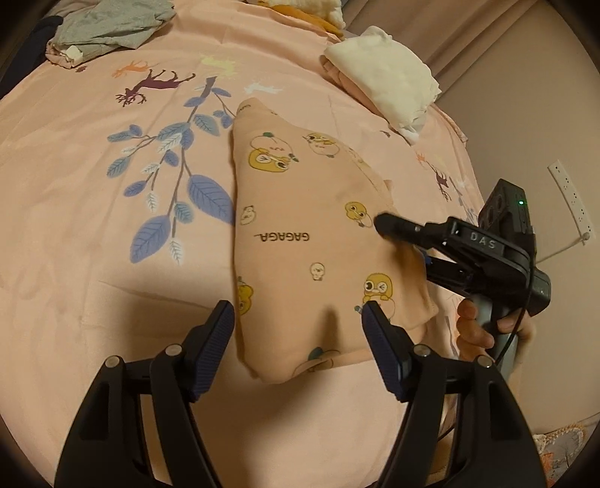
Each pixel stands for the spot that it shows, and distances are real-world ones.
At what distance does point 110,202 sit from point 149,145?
6.9 cm

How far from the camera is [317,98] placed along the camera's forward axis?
34.8 cm

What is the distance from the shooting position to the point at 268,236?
0.497ft

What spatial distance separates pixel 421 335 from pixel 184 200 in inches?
10.17

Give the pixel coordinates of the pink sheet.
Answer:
(93, 225)

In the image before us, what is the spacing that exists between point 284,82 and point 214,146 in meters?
0.238

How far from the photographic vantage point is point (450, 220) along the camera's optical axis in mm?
132

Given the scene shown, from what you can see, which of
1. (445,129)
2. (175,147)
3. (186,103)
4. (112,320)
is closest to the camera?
(112,320)

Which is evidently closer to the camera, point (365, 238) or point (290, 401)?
point (290, 401)

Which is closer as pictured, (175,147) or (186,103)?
(175,147)

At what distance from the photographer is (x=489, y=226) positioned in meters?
0.172

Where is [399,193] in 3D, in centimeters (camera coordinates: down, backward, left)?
(-7.7, -31.8, -14.7)

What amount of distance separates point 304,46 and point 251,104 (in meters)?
0.323

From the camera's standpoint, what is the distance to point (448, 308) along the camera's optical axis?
25.8cm

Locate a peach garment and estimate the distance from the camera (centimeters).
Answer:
[300,225], 16.2 centimeters

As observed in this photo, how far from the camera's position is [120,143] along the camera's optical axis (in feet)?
0.479

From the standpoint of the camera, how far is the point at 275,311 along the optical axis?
0.433 ft

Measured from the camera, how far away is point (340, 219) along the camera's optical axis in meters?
0.177

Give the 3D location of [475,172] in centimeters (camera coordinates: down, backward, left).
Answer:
(-40.9, -97.7, -98.7)
